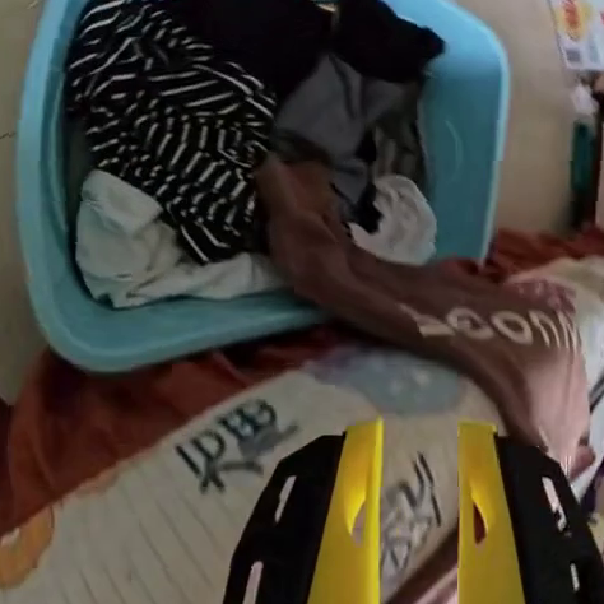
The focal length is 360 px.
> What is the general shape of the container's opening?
A rectangle with rounded corners
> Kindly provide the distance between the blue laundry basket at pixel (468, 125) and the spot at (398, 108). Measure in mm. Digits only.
119
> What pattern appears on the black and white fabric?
The black and white fabric has a pattern of stripes.
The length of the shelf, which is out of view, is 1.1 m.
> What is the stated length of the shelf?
The stated length of the shelf is 1.1 m.
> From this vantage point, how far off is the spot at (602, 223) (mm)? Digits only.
1249
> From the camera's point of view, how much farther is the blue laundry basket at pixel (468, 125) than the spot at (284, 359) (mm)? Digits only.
177
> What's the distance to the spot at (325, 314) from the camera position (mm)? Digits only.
415
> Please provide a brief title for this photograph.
Gripper Beside a Basket of Clothes
